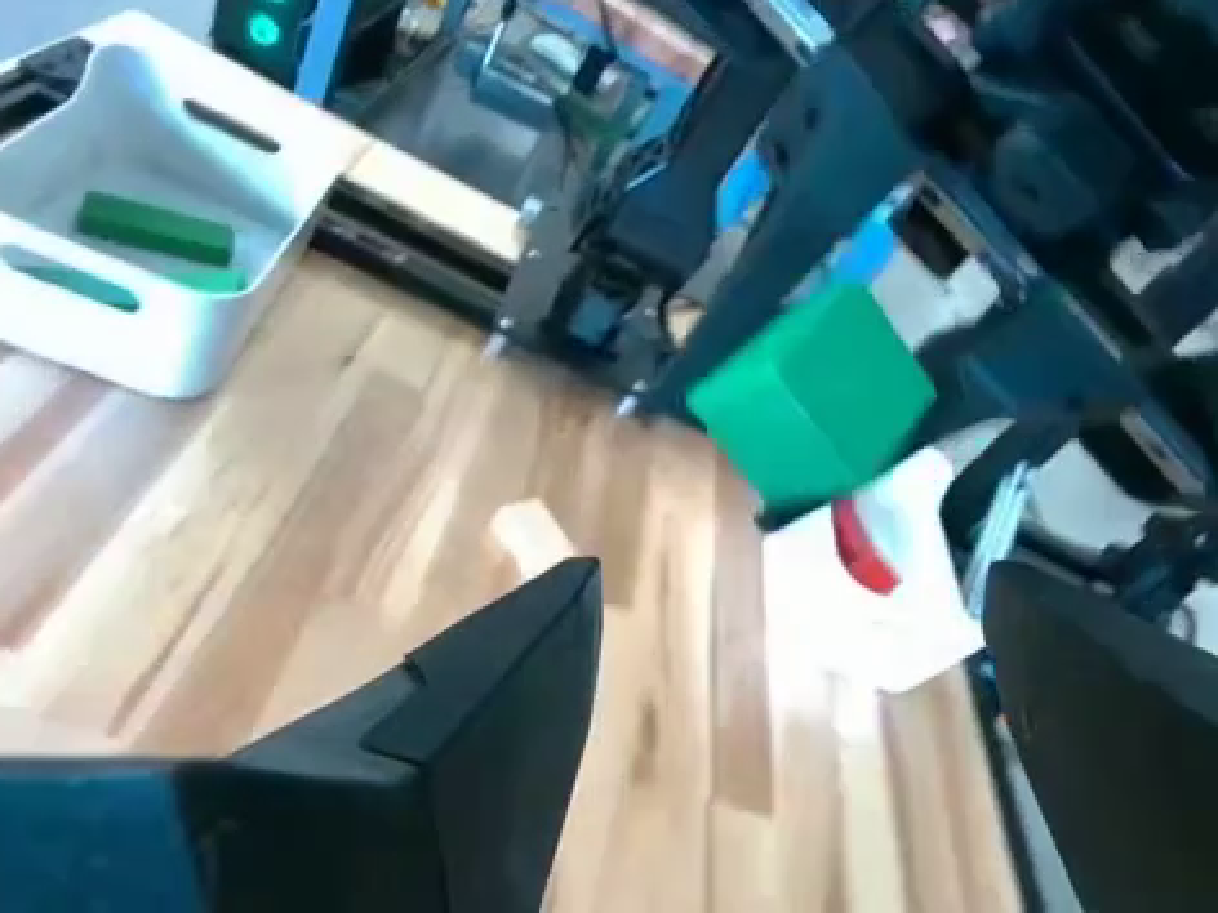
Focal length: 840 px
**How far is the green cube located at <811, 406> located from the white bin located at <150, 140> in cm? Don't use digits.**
fifty-seven centimetres

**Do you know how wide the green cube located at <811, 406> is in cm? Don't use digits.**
four centimetres

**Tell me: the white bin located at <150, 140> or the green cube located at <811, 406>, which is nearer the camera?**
the green cube

